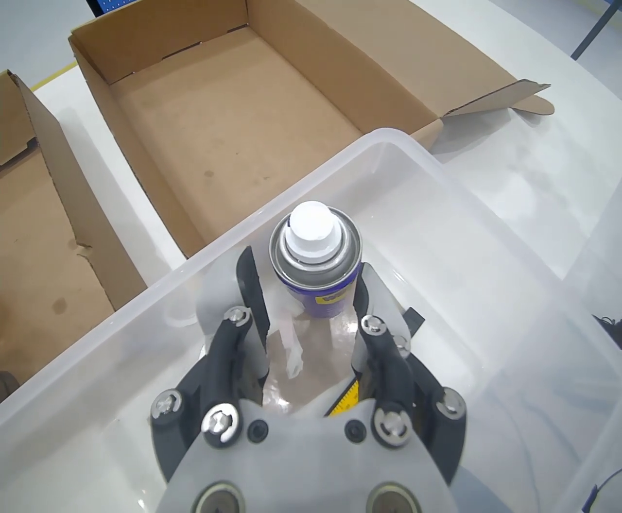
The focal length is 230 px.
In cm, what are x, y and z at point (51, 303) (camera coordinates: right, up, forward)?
(-22.3, -3.2, 18.7)

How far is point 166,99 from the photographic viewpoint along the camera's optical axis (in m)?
0.258

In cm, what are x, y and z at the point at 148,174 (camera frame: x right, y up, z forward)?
(-12.8, 7.5, 18.4)

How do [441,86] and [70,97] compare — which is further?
[70,97]

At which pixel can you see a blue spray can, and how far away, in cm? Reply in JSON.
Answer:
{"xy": [316, 271], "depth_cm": 9.7}

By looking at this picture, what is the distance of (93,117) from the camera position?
0.819 ft

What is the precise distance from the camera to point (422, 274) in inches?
8.24

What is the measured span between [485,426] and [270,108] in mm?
367

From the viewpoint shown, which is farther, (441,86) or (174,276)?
(441,86)

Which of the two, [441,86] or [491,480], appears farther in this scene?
[441,86]

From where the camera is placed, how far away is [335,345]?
187mm

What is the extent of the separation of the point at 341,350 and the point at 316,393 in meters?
0.037

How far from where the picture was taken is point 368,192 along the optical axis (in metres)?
0.173

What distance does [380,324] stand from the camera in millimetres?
93

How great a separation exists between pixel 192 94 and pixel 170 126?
0.051 metres

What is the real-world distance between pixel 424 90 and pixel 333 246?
0.190 meters

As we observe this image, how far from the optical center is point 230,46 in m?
0.287

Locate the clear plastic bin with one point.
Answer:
(412, 146)

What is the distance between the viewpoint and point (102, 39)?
0.223 metres
